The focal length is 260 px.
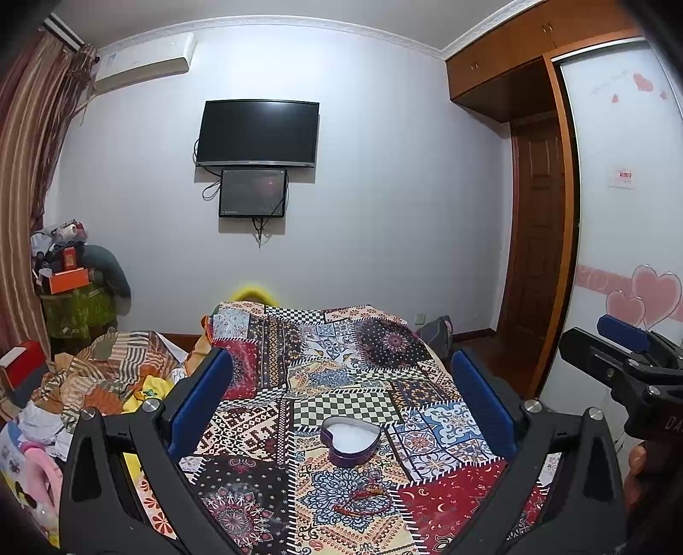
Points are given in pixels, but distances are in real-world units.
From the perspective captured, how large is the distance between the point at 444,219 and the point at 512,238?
0.718 meters

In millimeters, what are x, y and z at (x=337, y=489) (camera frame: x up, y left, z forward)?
(-292, 6, 268)

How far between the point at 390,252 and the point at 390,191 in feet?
1.357

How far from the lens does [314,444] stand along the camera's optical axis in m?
0.371

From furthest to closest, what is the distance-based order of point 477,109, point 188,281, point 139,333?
1. point 477,109
2. point 188,281
3. point 139,333

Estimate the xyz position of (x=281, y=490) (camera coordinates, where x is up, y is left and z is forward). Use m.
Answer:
(-0.302, 0.085, 0.268)

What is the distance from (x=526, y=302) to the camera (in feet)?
5.665

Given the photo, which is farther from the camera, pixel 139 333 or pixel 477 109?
pixel 477 109

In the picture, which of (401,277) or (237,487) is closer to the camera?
(237,487)

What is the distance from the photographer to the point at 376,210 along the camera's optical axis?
167.6cm

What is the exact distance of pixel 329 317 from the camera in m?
1.032

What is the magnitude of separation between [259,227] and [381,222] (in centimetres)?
78.3

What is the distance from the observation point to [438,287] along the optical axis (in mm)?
1921

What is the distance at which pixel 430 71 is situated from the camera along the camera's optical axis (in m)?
1.548

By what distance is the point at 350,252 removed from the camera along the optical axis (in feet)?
5.540

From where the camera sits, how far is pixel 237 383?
65.1 cm

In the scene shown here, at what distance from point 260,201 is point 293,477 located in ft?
4.544

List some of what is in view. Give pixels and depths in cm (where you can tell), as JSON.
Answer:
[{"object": "red bracelet", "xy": [363, 502]}, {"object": "dark television", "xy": [257, 133], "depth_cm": 131.9}, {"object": "patchwork bedspread", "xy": [341, 371], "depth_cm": 68.1}, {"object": "smaller screen", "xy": [252, 193], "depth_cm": 139.1}, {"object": "purple heart-shaped box", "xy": [350, 439], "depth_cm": 35.2}, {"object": "wooden wardrobe", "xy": [533, 170], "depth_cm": 159.1}]
